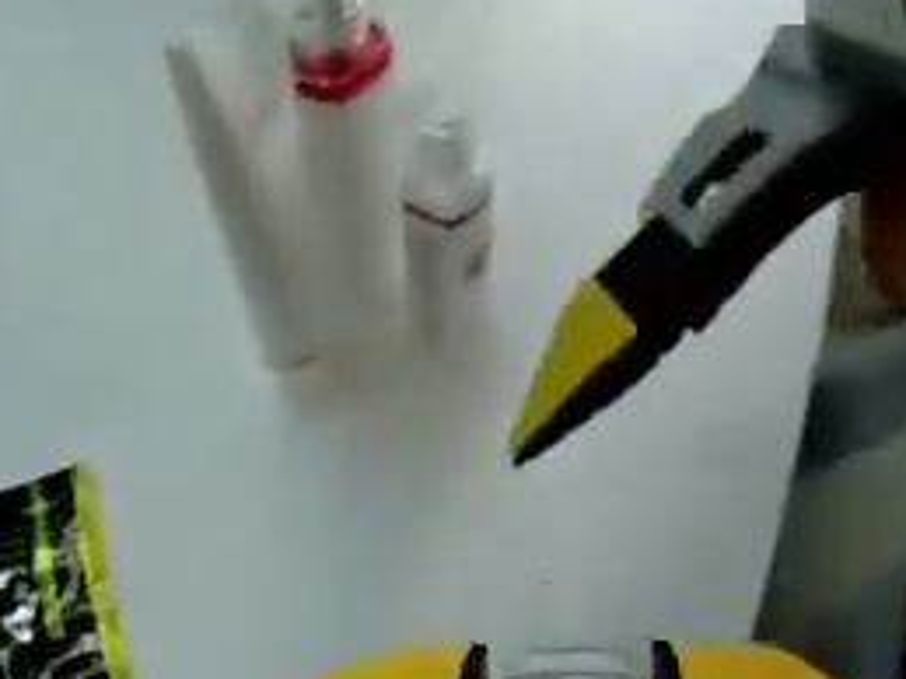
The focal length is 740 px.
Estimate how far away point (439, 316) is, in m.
0.303
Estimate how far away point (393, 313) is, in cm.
33.5
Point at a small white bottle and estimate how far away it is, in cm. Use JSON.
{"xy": [449, 183], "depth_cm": 24.8}
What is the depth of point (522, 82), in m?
0.446
